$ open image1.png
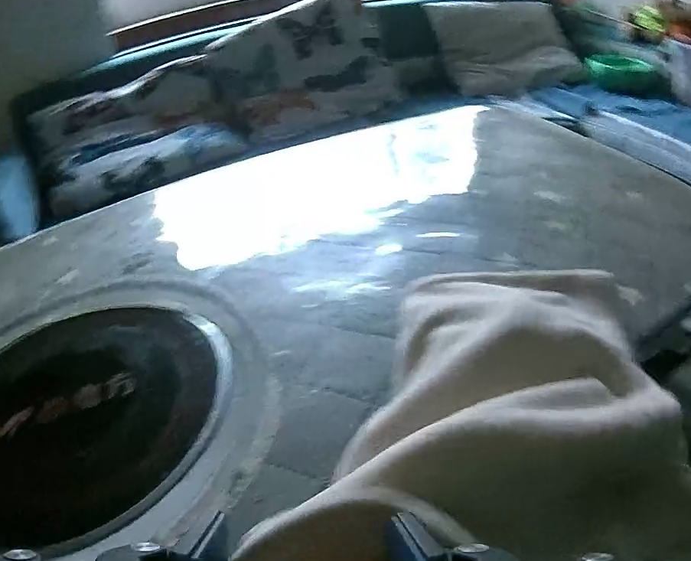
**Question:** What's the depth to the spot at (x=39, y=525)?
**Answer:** 10.3 inches.

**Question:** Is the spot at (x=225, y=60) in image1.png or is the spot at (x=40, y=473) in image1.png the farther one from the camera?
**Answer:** The spot at (x=225, y=60) in image1.png.

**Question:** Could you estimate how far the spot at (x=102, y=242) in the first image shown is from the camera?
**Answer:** 21.5 inches.

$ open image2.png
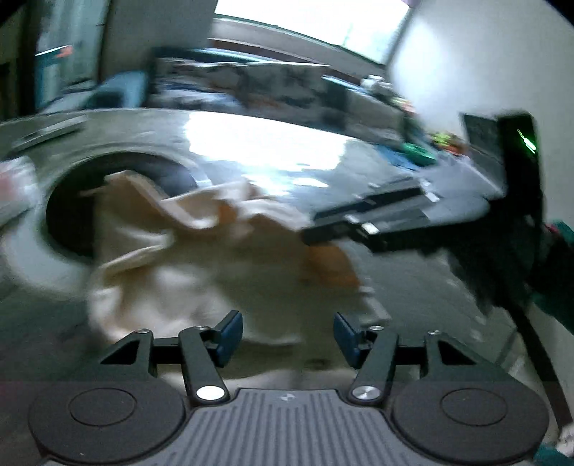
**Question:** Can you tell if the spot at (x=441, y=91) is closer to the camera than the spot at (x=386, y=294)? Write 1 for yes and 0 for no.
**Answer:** 0

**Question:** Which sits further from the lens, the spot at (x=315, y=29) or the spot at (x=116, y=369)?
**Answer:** The spot at (x=315, y=29).

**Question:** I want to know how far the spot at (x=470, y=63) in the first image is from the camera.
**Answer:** 81.3 inches.

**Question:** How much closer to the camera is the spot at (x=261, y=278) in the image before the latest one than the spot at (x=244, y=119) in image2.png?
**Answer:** 5.1 inches.

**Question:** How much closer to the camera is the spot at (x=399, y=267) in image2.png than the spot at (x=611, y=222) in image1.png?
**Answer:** 4.3 inches.

